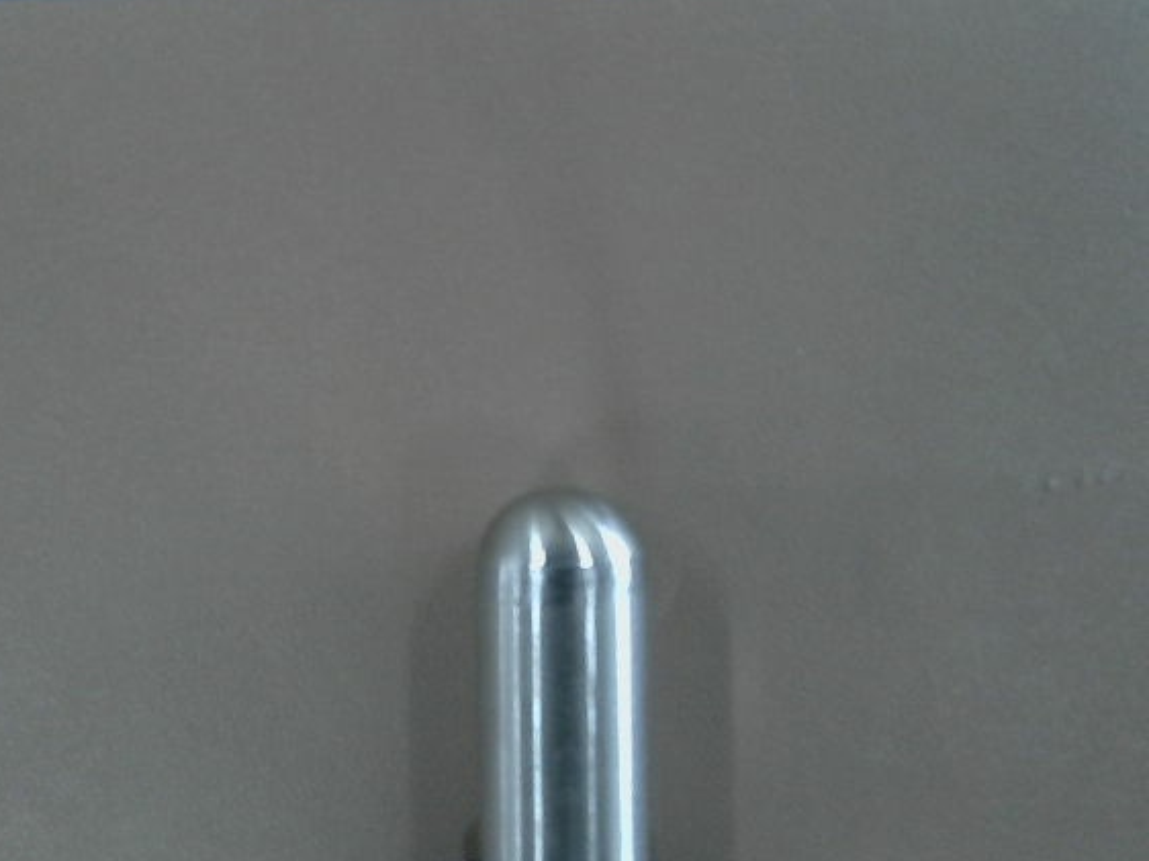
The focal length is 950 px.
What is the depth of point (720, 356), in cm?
14.8
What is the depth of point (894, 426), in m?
0.149
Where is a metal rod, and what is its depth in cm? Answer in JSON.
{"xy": [565, 831], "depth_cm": 13.9}
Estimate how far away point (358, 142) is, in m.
0.144
